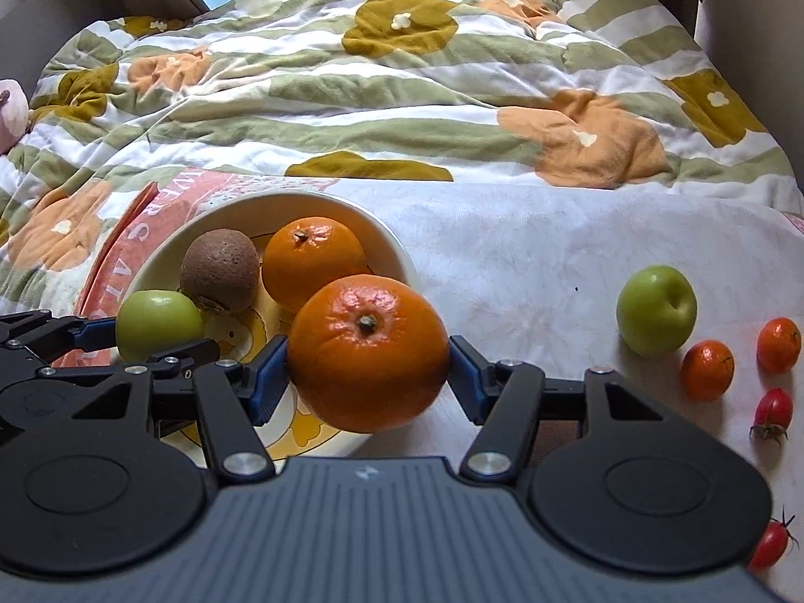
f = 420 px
Operator: So that the arms' paths don't cross, which object should the right-hand arm in the image handle, the kiwi or the large orange at (366,344)?
Robot: the large orange
Operator: If a spotlight sweeping sideways lit the green apple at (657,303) first and then the large orange at (366,344), which way was it moving, right or left?
Robot: left
Operator: If a torch held at the camera lights two identical objects, which ends up lit more weakly, the kiwi or the large orange at (366,344)?
Robot: the kiwi
Operator: Counting objects from the left edge of the photo, would the kiwi be counted before the green apple?
Robot: yes
